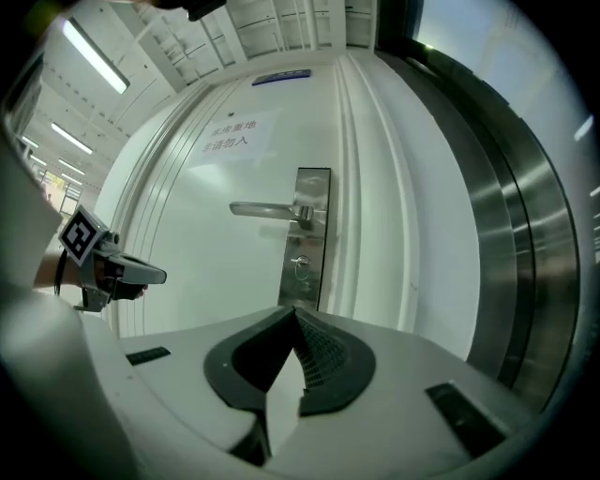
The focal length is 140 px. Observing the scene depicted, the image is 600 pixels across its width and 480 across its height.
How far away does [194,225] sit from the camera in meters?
0.31

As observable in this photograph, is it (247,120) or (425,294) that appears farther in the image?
(247,120)

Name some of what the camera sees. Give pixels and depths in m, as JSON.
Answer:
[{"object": "key", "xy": [301, 262], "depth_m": 0.240}, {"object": "lock", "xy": [303, 289], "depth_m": 0.229}]

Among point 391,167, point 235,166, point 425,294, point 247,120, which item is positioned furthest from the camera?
point 247,120

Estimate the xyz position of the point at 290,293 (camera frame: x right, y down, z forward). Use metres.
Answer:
(-0.015, 0.096, 0.231)

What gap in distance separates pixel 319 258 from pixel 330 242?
0.03m

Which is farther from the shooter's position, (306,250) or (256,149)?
(256,149)

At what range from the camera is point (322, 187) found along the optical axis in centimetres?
27.1

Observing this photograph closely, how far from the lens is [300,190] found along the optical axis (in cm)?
27.9

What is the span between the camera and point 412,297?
15.4 cm

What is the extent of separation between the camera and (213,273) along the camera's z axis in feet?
0.88

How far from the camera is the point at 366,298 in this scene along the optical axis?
0.585 ft

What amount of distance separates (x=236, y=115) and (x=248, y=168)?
0.32 metres

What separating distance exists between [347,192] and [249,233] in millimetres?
201

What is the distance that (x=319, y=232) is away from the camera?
0.803 ft

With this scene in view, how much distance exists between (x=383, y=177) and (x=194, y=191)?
1.499ft

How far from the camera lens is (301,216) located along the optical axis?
0.655ft

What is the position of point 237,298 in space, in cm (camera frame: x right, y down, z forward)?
(-11.8, 11.7, 24.7)
